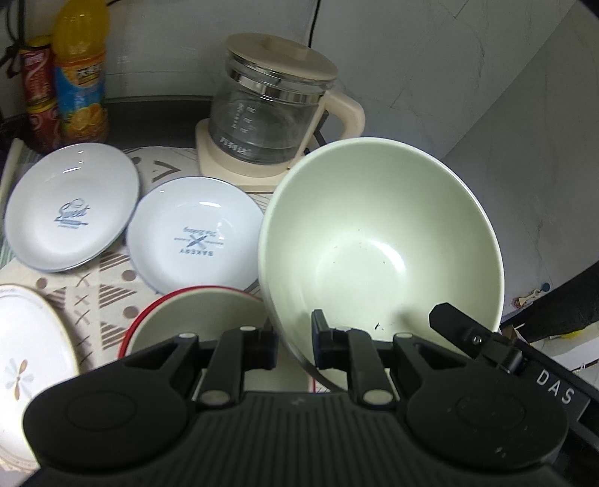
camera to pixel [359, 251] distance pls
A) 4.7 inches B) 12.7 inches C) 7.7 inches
C) 7.7 inches
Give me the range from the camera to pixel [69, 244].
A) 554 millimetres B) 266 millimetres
B) 266 millimetres
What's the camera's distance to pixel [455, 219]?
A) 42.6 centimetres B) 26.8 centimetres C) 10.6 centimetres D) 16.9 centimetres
D) 16.9 centimetres
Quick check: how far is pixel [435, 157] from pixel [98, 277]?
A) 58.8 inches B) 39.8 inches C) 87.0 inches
B) 39.8 inches
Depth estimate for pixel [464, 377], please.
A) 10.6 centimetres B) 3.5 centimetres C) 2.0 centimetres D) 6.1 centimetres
D) 6.1 centimetres
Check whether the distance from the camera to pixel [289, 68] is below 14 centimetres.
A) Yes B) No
B) No
